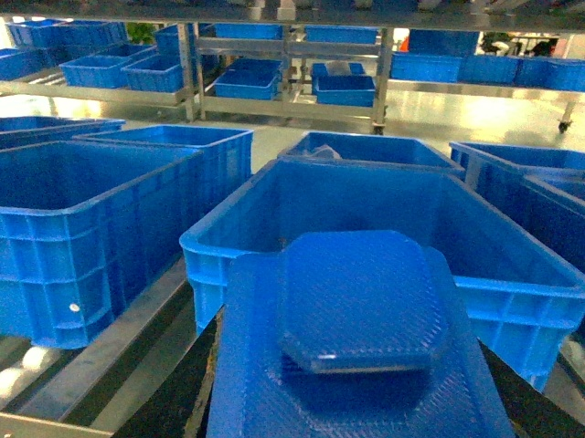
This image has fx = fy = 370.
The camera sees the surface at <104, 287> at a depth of 40.7 cm.
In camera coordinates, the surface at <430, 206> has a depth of 65.4 cm.
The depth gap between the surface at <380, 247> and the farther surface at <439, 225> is 55.8 cm.
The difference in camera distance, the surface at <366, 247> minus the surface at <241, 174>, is -97.3 cm.
